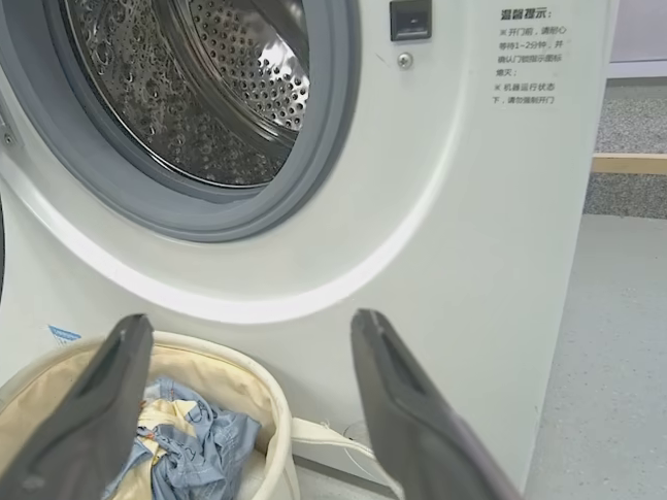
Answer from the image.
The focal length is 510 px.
### Taking 25 centimetres as the threshold, is pixel (66, 19) beyond it from the camera?
yes

### distance from pixel (259, 225) to pixel (225, 445)? A rough figure will do. Tell me briefly.
roughly 20 centimetres

### Distance from camera: which is greater, pixel (439, 123) or pixel (255, 468)? Answer in a sentence.
Pixel (255, 468) is farther.

### Tell me if pixel (49, 302) is nearer to the camera than 100 centimetres.
yes

